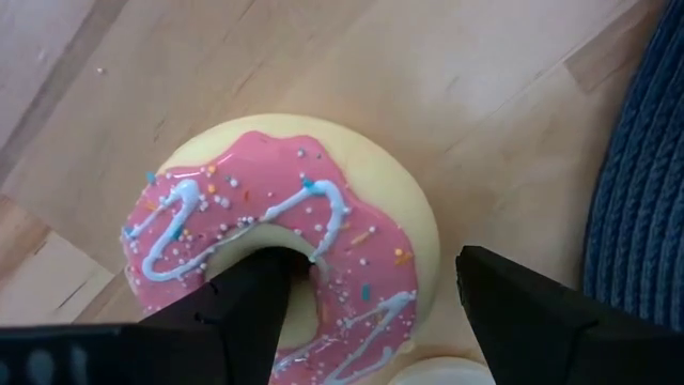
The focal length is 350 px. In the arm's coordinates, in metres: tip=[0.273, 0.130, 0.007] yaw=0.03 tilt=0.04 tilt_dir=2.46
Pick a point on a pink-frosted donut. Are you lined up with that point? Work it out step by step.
Pink-frosted donut: at (310, 231)
Spot straight below the gripper: (376, 256)
Error right in the picture ≈ -0.016 m
Error up in the picture ≈ 0.022 m
Picture right, in the arm's axes = (cos(yaw), sin(yaw)) = (cos(0.03), sin(0.03)) = (1.000, 0.030)
Picture up, in the arm's axes = (-sin(yaw), cos(yaw)) = (-0.030, 1.000)
Move = error right × picture right + error up × picture up = -0.016 × (1.000, 0.030) + 0.022 × (-0.030, 1.000) = (-0.017, 0.022) m
Goal = tip + move = (0.273, 0.130) + (-0.017, 0.022) = (0.256, 0.152) m
Distance to move = √((-0.017)² + 0.022²) = 0.028 m
Lined up (within 0.02 m)? 0.028 ≥ 0.02, so no
